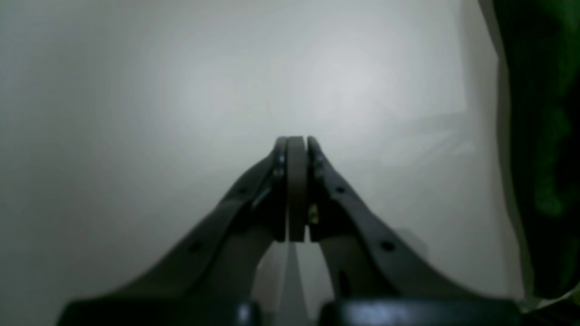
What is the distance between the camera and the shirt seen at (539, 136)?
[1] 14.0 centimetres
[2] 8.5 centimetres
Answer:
[1] 14.0 centimetres
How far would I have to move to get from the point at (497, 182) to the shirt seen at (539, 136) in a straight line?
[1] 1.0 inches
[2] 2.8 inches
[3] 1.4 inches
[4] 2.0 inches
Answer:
[3] 1.4 inches
